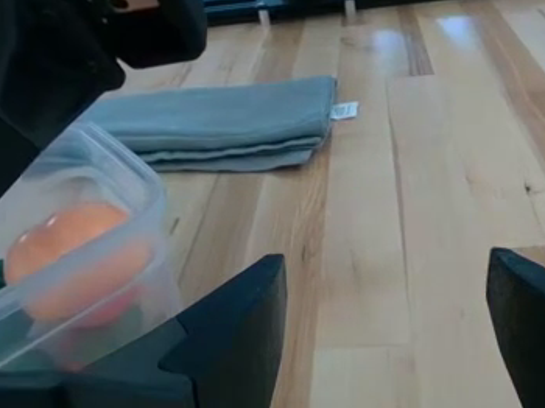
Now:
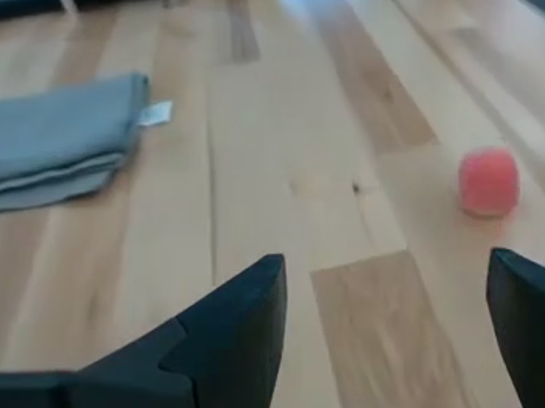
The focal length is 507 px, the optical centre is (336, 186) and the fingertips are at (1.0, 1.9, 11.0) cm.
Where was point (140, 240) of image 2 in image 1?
[339, 207]
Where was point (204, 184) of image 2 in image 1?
[390, 170]
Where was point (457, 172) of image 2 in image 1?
out of view
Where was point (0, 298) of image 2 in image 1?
[231, 235]
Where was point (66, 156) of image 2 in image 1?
[276, 135]
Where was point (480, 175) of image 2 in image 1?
out of view
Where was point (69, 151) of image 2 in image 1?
[279, 131]
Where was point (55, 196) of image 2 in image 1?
[267, 165]
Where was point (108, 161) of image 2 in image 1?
[310, 142]
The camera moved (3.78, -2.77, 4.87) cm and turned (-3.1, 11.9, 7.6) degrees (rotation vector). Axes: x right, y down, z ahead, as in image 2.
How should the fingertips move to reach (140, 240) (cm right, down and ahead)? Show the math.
In image 1: (339, 207)
Lens distortion: small
Corrected for the turn = (339, 207) rotated by (3.1, -11.9, -7.6) degrees = (234, 186)
Disparity in x = 234 − 140 = 94 px
Pixels from centre = 234 − 336 = -102 px
Depth = (focal length × move right − pixels from centre × move ahead) / disparity = (507 × 3.78 − (-102) × 4.87) / 94 = (1916.46 − (-496.74)) / 94 = 2413.2 / 94 = 25.7 cm
Right of the camera = (x − centre x) × depth / focal length = (140 − 336) × 25.7 / 507 = -9.9 cm
Down from the camera = (y − centre y) × depth / focal length = (240 − 186) × 25.7 / 507 = 2.7 cm
Offset = (right, down, depth) − fingertips = (-9.9, 2.7, 25.7) − (1.0, 1.9, 11.0) = (-10.9, 0.8, 14.7) cm
Would closing now pinch that exact spot? no
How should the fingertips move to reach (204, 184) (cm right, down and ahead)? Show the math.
In image 1: (390, 170)
Lens distortion: small
Corrected for the turn = (390, 170) rotated by (3.1, -11.9, -7.6) degrees = (280, 142)
Disparity in x = 280 − 204 = 76 px
Pixels from centre = 280 − 336 = -56 px
Depth = (focal length × move right − pixels from centre × move ahead) / disparity = (507 × 3.78 − (-56) × 4.87) / 76 = (1916.46 − (-272.72)) / 76 = 2189.18 / 76 = 28.8 cm
Right of the camera = (x − centre x) × depth / focal length = (204 − 336) × 28.8 / 507 = -7.5 cm
Down from the camera = (y − centre y) × depth / focal length = (184 − 186) × 28.8 / 507 = -0.1 cm
Offset = (right, down, depth) − fingertips = (-7.5, -0.1, 28.8) − (1.0, 1.9, 11.0) = (-8.5, -2.0, 17.8) cm
Would closing now pinch that exact spot? no
